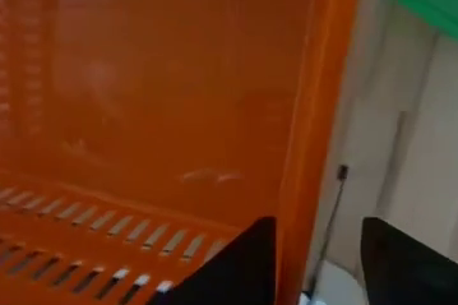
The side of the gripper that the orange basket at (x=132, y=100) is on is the left.
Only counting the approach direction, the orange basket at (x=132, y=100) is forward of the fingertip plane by 3.1in.
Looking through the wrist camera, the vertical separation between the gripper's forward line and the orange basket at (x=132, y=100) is 0.9in up.
